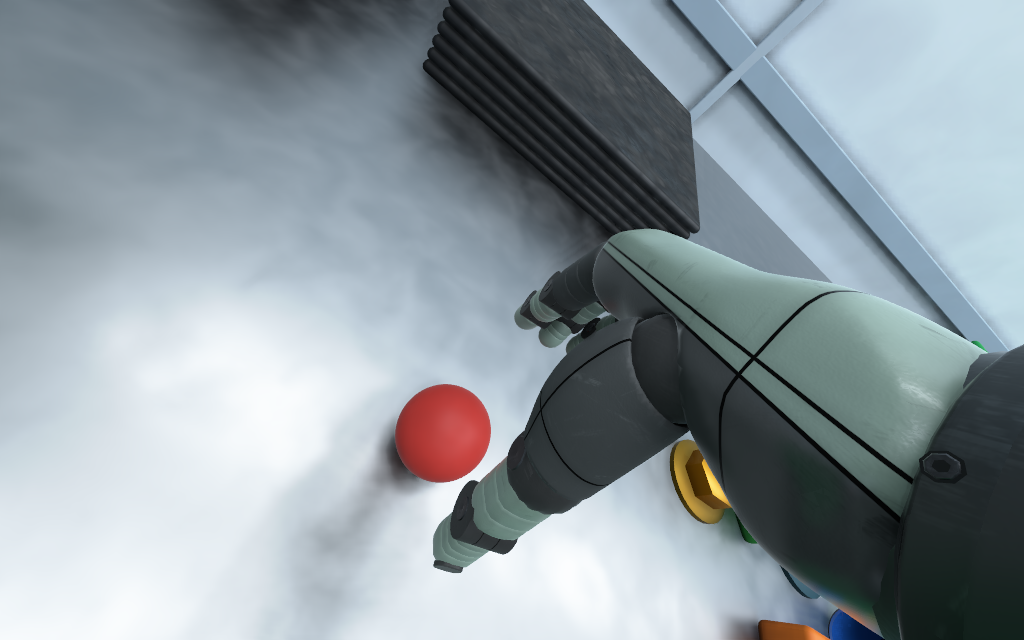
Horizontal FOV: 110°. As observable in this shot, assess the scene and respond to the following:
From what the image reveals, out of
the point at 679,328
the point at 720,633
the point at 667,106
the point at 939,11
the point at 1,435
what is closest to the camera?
the point at 679,328

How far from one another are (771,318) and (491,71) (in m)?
0.56

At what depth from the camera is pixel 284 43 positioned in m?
0.40

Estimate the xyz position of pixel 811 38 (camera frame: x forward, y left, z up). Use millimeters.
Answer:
(1110, -922, 867)

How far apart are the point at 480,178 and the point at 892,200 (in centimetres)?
169.3

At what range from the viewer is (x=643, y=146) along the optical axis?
595 mm

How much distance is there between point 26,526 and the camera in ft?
0.55

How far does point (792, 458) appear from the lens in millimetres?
56

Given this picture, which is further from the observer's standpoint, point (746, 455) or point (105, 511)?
point (105, 511)

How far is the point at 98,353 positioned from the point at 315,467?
0.446ft

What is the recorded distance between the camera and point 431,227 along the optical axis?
0.40 metres

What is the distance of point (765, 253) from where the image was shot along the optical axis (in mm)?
1144

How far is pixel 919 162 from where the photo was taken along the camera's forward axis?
1.23 m

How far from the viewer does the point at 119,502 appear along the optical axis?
0.607 feet

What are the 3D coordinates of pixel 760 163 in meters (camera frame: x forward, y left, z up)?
(1.376, -0.948, 0.597)

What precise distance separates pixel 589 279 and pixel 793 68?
1.55 meters

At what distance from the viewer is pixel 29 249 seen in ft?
0.69

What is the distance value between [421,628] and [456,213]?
0.38m

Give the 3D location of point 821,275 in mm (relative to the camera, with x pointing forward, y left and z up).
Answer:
(1485, -1275, 183)

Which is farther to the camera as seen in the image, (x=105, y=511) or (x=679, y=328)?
(x=105, y=511)

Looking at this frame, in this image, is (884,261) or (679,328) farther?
(884,261)

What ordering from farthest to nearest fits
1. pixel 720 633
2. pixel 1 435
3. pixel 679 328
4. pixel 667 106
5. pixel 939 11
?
pixel 939 11 > pixel 667 106 > pixel 720 633 > pixel 1 435 > pixel 679 328

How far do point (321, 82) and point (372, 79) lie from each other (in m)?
0.07
